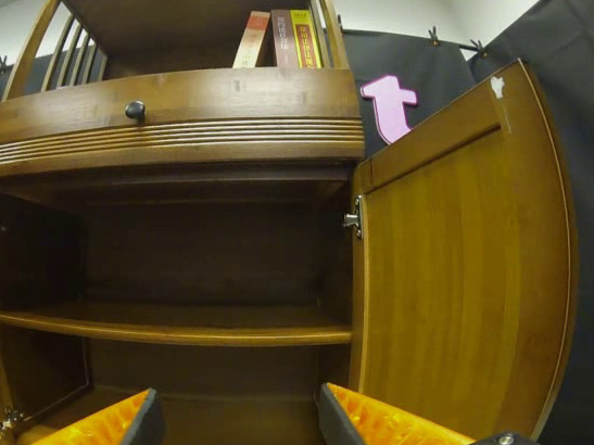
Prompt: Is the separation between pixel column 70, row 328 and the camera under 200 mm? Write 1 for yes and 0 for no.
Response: 0

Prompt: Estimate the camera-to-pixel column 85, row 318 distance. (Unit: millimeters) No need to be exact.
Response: Looks like 429 mm.

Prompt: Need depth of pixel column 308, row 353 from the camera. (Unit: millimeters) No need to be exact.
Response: Around 754 mm.

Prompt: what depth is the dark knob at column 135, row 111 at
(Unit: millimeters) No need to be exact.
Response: Roughly 382 mm from the viewpoint.

